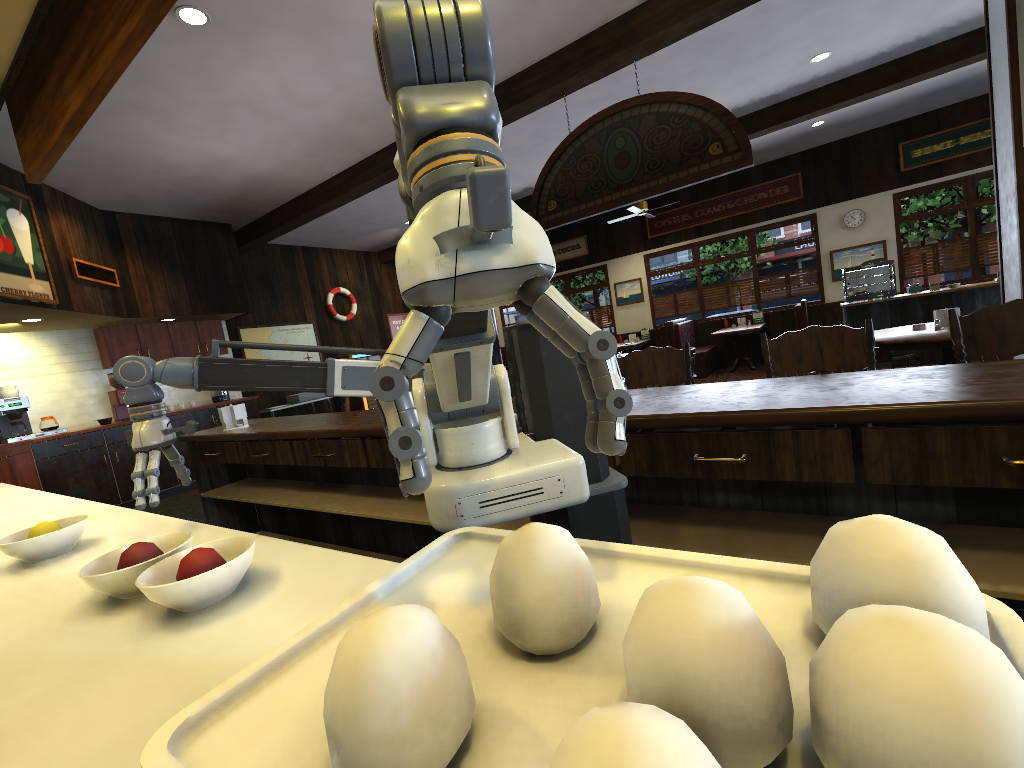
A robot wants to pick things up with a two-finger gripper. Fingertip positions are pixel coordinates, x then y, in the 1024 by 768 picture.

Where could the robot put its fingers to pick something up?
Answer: [[462, 601], [624, 578]]

